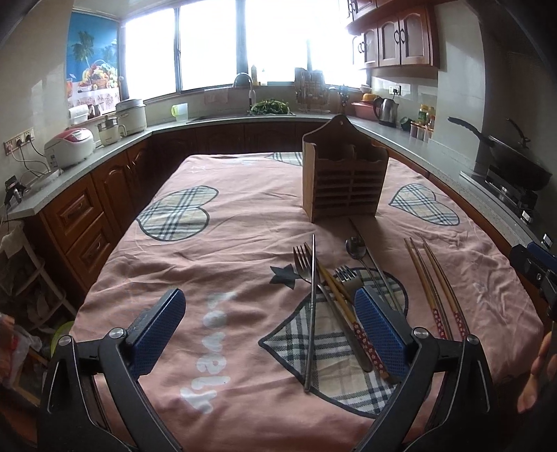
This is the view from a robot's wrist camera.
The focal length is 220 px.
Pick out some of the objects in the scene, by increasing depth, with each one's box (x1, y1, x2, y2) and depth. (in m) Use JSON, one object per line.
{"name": "chopstick", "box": [304, 234, 318, 393], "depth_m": 0.183}
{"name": "chopstick", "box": [304, 243, 389, 380], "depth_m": 0.194}
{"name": "chopstick", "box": [404, 239, 447, 339], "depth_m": 0.234}
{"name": "metal fork", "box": [335, 265, 364, 305], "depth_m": 0.262}
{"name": "metal fork", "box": [293, 247, 373, 372], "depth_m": 0.290}
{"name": "metal spoon", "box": [346, 237, 389, 306], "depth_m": 0.300}
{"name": "wooden utensil holder", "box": [303, 115, 389, 223], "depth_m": 0.337}
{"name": "white rice cooker", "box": [116, 99, 147, 137], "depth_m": 1.265}
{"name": "electric kettle", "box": [373, 97, 399, 128], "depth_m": 1.276}
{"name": "green leafy vegetable", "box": [251, 99, 289, 115], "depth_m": 1.496}

